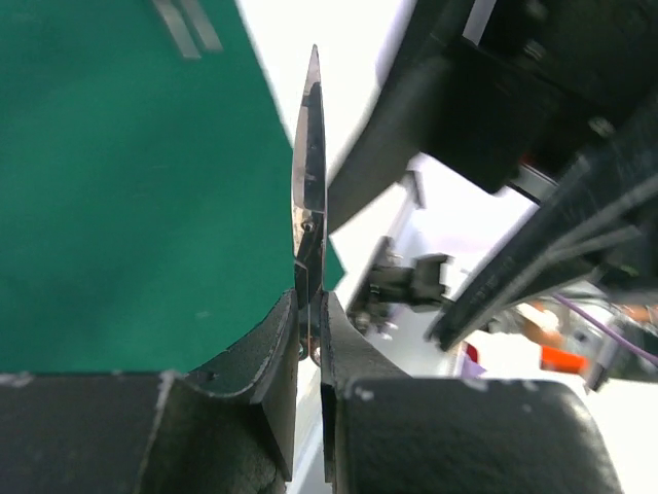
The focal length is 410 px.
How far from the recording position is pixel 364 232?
2.171 feet

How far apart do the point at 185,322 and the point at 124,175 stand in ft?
0.425

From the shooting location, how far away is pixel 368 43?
2.270 feet

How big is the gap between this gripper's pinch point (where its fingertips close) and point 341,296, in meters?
0.442

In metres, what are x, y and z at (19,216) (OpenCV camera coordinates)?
(-0.185, -0.021, 0.241)

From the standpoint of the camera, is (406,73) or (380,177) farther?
(380,177)

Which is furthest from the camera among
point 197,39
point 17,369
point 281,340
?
point 197,39

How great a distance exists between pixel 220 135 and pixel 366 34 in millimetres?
432

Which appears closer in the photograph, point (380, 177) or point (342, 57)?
point (380, 177)

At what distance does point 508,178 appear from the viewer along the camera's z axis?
0.161m

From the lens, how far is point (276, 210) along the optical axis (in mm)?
456

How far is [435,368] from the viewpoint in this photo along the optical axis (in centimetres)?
95.8

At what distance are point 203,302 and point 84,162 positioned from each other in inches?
5.85

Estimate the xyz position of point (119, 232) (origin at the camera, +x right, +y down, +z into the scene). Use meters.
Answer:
(-0.152, -0.014, 0.296)

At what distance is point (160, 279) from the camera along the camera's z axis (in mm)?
325

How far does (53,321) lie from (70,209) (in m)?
0.074

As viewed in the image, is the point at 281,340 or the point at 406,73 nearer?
the point at 281,340

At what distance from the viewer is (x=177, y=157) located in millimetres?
341

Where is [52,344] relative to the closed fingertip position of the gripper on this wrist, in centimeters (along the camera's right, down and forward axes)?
(-17.0, 4.2, 10.6)

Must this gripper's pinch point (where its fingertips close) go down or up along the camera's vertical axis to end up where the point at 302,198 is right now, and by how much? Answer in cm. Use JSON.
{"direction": "up", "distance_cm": 3.4}

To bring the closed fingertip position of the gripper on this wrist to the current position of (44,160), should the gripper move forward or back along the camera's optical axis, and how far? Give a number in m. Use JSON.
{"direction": "forward", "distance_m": 0.104}

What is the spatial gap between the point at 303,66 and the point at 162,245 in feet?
1.024

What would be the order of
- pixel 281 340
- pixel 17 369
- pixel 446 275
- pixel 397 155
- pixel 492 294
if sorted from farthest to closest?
pixel 446 275
pixel 17 369
pixel 397 155
pixel 492 294
pixel 281 340

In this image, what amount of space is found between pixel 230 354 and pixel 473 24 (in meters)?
0.134

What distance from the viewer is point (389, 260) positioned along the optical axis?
2.404ft

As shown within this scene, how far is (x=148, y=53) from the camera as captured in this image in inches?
12.55

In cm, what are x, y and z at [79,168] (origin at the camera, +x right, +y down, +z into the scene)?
(-16.8, -5.7, 27.2)
